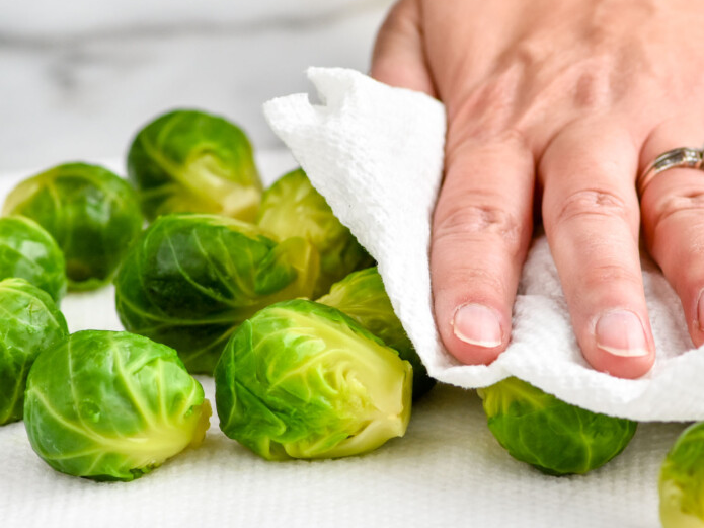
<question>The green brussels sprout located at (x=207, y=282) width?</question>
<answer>0.03 metres</answer>
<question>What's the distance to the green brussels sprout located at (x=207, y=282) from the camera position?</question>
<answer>0.34 metres</answer>
